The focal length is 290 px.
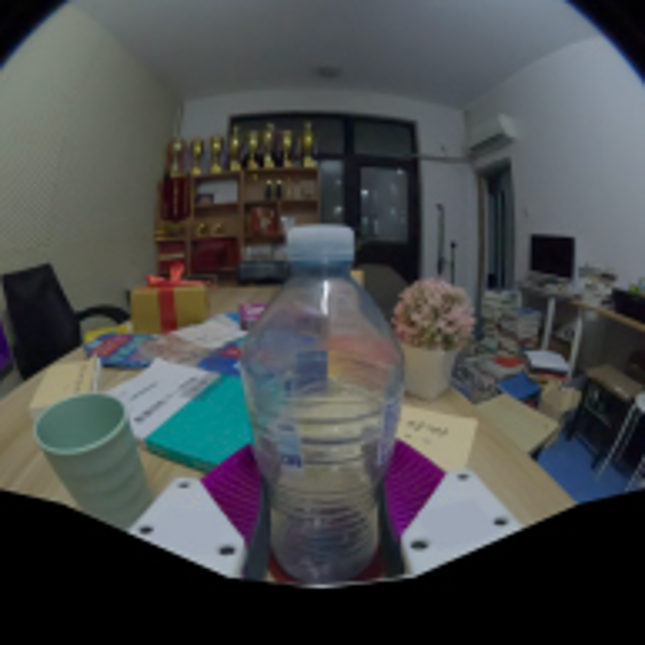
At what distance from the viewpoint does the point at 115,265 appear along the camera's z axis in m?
2.054

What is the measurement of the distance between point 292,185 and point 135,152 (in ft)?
5.737

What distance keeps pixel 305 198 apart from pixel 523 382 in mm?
2657

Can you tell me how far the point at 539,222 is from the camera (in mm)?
1982

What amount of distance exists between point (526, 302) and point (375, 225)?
1.881 m

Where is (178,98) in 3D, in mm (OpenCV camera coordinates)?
(-1787, -2783, 2432)

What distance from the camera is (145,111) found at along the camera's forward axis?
188.3cm

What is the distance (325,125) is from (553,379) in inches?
134.18

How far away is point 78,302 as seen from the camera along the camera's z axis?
157.5cm

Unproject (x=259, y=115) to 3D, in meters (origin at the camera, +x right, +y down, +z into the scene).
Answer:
(-0.755, -2.463, 2.760)

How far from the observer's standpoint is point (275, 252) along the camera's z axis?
3.015m

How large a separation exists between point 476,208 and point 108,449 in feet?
13.286

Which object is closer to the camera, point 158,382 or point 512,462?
point 512,462

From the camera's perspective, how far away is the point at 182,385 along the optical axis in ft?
1.310

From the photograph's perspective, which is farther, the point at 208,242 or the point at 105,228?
the point at 208,242

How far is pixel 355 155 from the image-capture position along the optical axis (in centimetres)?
301.5

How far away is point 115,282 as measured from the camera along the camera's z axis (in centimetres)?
207.7

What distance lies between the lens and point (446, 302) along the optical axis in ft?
1.274

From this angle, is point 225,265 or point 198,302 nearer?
point 198,302

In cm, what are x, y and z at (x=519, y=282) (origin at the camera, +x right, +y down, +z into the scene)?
(183.2, -37.3, 224.3)

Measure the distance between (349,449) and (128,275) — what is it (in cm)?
290.5

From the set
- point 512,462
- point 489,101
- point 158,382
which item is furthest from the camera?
point 489,101

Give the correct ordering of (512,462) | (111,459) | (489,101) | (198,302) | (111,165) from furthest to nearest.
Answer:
(489,101) → (111,165) → (198,302) → (512,462) → (111,459)
